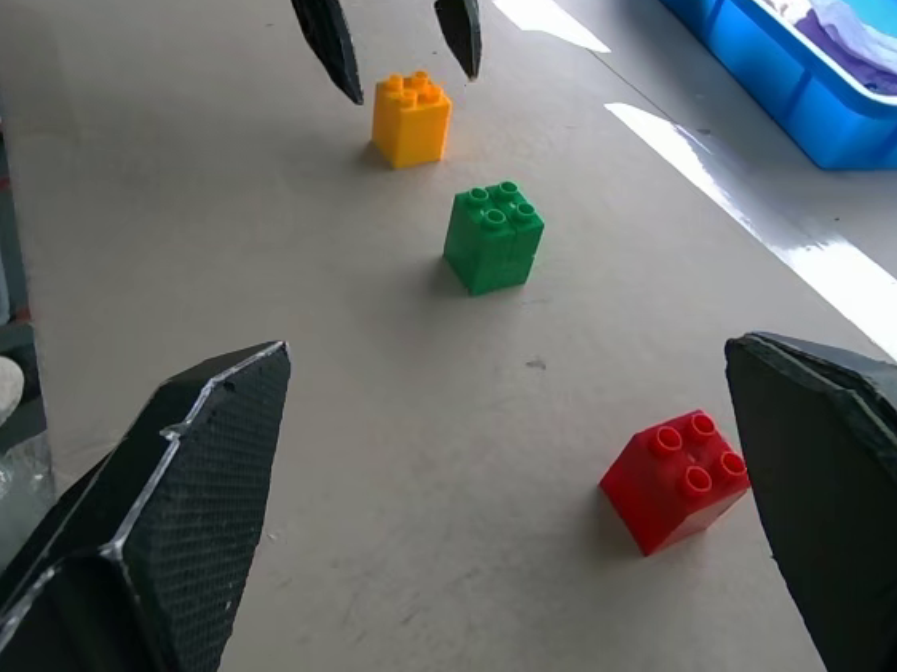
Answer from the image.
In a top-to-bottom list of what's in the photo, would the red cube at pixel (677, 476) be placed after the yellow cube at pixel (410, 104)?
Yes
If the yellow cube at pixel (410, 104) tows the red cube at pixel (677, 476) behind it, which way is the pair heading in the image, left or right?
Left
When rendering a z-buffer whose values increase with distance from the camera, which has the smaller value, the red cube at pixel (677, 476) or the yellow cube at pixel (410, 104)?
The red cube
Sweeping the red cube at pixel (677, 476) farther from the green cube at pixel (495, 225): fingers go on which side of the red cube at pixel (677, 476), left or right, in the camera view?
Left
If you slide a sheet of paper up over the printed photo from its bottom edge, which of the red cube at pixel (677, 476) or the yellow cube at pixel (410, 104) gets hidden first?
The red cube
